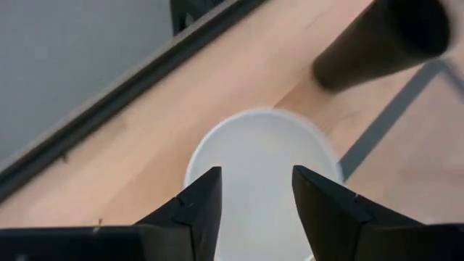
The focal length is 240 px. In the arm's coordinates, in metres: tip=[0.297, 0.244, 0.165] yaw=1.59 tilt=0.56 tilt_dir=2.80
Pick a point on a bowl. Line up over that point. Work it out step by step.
Bowl: pixel (261, 156)
Where the gripper would land: (212, 173)
Offset right in the picture ≈ 0.057 m
Offset up in the picture ≈ 0.020 m
Picture right, in the arm's axes = (cos(yaw), sin(yaw)) = (cos(1.59), sin(1.59)) = (-0.019, 1.000)
Picture up, in the arm's axes = (-sin(yaw), cos(yaw)) = (-1.000, -0.019)
Move = offset right × picture right + offset up × picture up = 0.057 × (-0.019, 1.000) + 0.020 × (-1.000, -0.019) = (-0.021, 0.057) m
New position = tip + move = (0.297, 0.244) + (-0.021, 0.057) = (0.276, 0.301) m
Length of the move = √((-0.021)² + 0.057²) = 0.061 m
Lined up before the move (within 0.02 m)? 0.061 ≥ 0.02, so no
